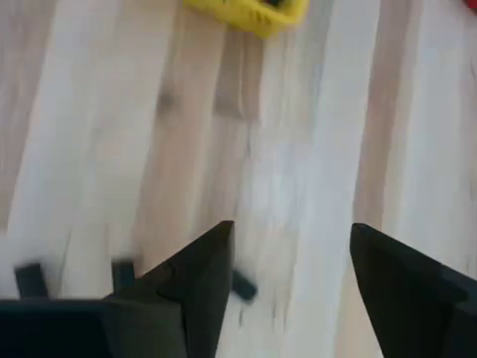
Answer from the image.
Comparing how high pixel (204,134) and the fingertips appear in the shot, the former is higher.
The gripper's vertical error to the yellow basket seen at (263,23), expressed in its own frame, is 3 inches up.
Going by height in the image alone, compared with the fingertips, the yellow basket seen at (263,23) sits higher.
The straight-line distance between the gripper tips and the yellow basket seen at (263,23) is 8 inches.
